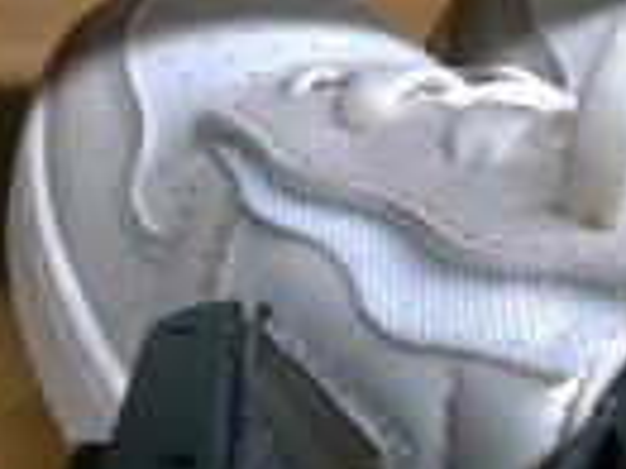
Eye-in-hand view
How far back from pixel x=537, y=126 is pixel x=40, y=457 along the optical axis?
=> 58 millimetres farther.
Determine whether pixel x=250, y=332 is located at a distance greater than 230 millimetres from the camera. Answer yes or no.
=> No.
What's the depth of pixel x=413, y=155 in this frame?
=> 100 millimetres.
